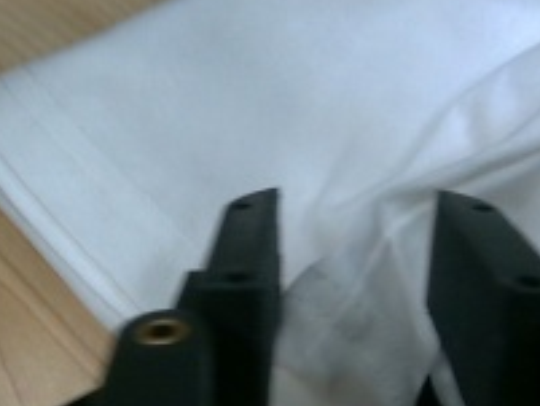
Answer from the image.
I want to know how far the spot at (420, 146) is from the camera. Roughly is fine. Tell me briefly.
14 centimetres.
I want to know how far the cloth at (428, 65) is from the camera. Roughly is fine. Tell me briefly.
15 centimetres.
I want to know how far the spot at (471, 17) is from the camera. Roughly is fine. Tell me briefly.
16 centimetres.
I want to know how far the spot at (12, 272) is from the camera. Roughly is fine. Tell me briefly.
16 centimetres.
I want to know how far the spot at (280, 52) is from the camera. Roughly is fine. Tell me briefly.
16 centimetres.
